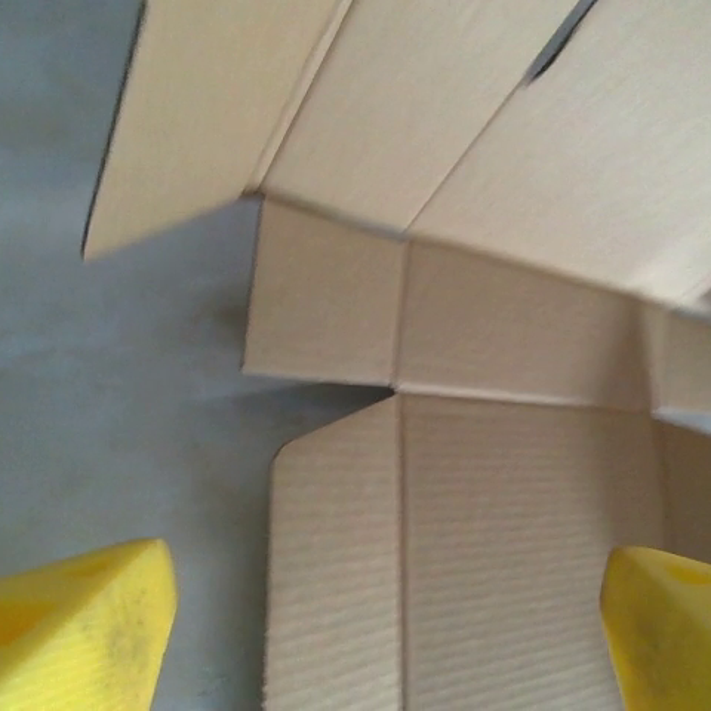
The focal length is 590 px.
<question>What's the gripper-frame vertical offset between the gripper's line and the cardboard box seen at x=582, y=185? (Unit: centimetres) Round it.</question>
<answer>4cm up</answer>
<question>Compute the lateral displacement of the cardboard box seen at x=582, y=185 from the center of the fingertips. (Unit: centimetres) Round it.</question>
<answer>6cm to the right</answer>
